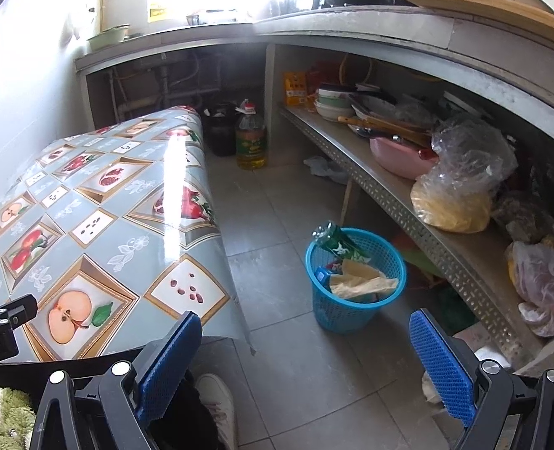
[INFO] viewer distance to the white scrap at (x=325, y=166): 1290mm
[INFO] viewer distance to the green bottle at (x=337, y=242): 596mm
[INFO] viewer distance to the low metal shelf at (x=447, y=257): 426mm
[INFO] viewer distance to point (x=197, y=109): 1501mm
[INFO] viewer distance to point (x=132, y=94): 1410mm
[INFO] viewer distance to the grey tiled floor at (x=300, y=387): 557mm
